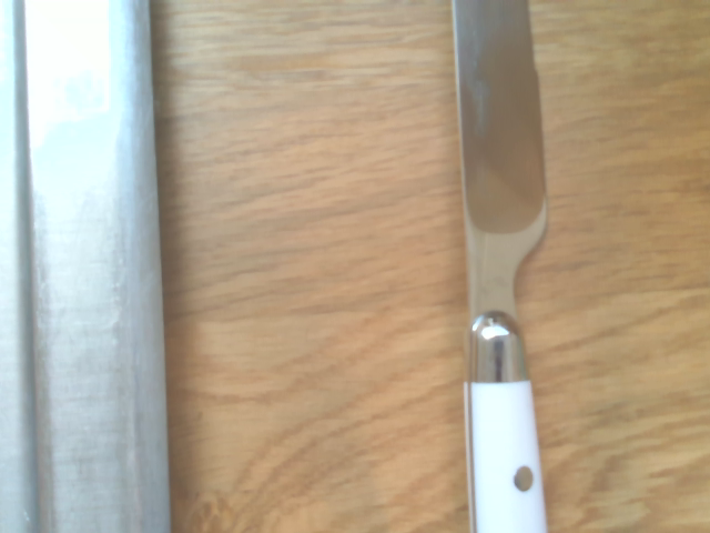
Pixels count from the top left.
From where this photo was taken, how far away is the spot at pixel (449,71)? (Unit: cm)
Approximately 15 cm.
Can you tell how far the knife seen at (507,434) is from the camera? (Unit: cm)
Its depth is about 14 cm.
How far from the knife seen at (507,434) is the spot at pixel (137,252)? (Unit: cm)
roughly 8 cm
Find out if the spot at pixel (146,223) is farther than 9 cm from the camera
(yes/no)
yes
